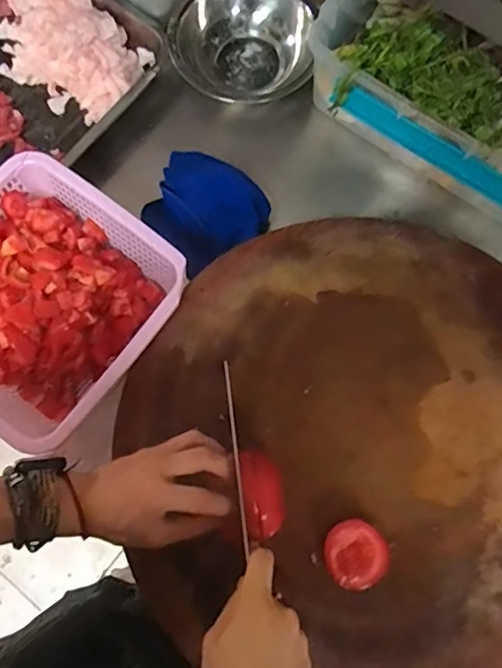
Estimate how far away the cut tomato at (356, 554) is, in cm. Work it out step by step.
Edge pixels: (356, 518), (356, 591)
Actual size ≈ 6.7 cm
Size in pixels = 591 − 518 = 73 px
Focal length ≈ 560 px
Depth = focal length × actual size / size in pixels = 560 × 6.7 / 73 = 51.4 cm
